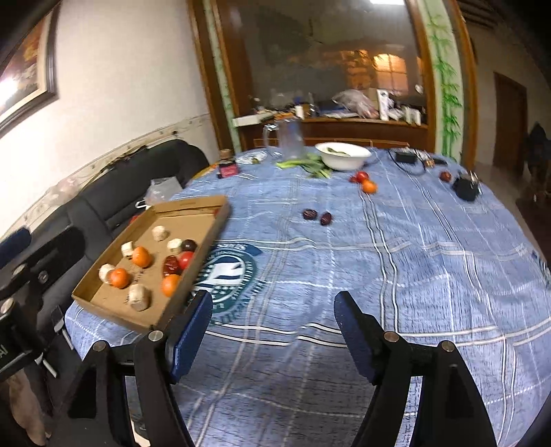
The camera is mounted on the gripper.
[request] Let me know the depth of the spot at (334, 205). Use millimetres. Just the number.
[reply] 388
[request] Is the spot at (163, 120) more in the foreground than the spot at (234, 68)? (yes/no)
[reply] no
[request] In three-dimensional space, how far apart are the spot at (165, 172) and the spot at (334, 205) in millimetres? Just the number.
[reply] 1210
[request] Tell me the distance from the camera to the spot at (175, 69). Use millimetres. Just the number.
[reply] 1188
